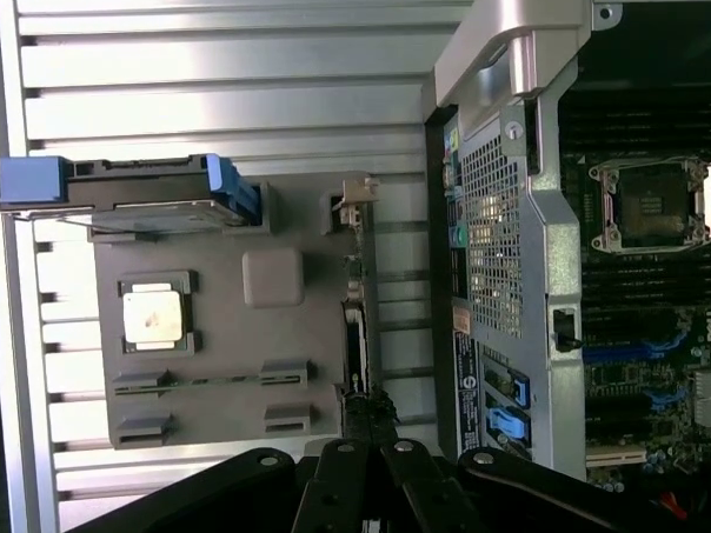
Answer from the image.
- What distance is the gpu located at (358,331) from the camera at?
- It's about 294 mm away.
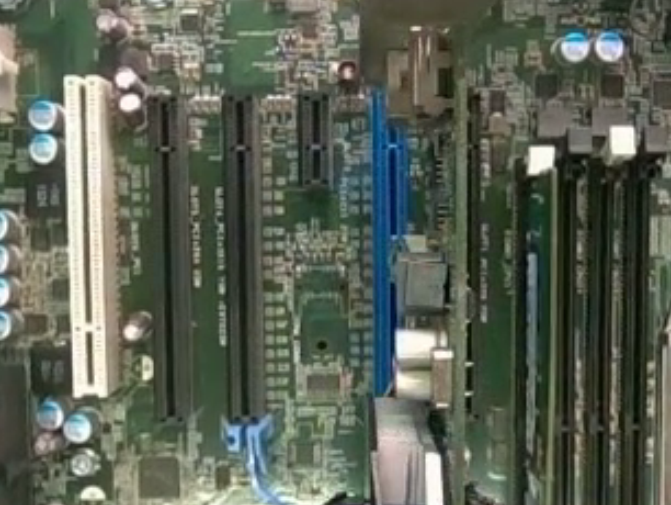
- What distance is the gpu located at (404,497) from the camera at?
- It's about 133 mm away.
